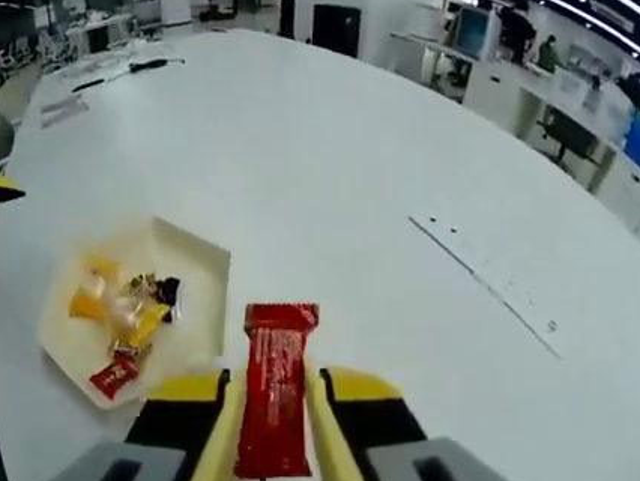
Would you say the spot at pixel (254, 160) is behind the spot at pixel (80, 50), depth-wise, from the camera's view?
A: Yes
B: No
B
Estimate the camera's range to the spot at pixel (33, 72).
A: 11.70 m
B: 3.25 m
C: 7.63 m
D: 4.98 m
B
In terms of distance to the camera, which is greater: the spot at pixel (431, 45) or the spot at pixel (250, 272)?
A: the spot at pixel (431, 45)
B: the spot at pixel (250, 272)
A
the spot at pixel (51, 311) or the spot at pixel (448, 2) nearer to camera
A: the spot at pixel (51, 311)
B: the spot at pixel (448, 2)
A
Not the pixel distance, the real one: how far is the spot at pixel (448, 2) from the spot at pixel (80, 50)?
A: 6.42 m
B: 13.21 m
A
